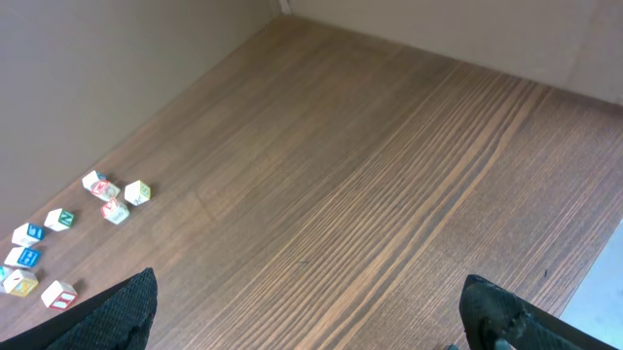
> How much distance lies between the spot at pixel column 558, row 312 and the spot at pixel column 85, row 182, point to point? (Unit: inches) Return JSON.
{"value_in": 30.5}
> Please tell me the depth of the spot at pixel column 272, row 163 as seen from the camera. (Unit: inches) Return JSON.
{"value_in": 21.4}
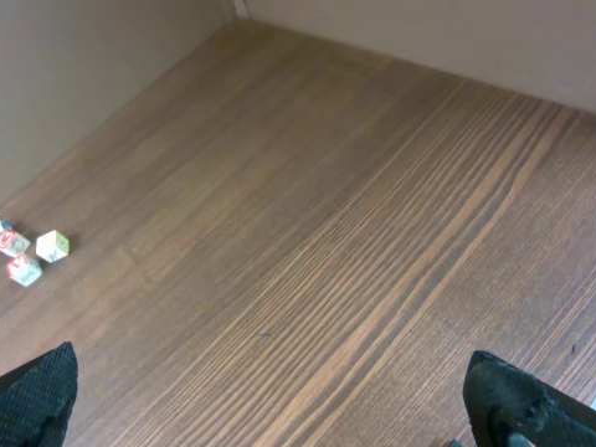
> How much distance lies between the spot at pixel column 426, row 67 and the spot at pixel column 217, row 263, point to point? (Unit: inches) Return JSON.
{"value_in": 16.2}
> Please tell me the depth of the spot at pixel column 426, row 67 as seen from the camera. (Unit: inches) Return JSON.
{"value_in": 23.6}
